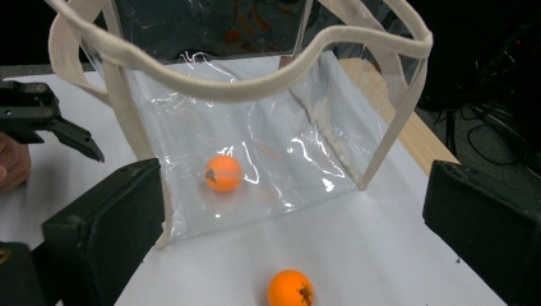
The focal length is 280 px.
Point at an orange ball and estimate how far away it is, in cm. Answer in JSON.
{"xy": [290, 287], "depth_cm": 22.9}
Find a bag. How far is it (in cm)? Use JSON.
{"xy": [277, 84], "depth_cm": 12.5}
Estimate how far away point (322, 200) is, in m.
0.326
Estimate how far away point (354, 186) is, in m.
0.344
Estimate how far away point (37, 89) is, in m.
0.205
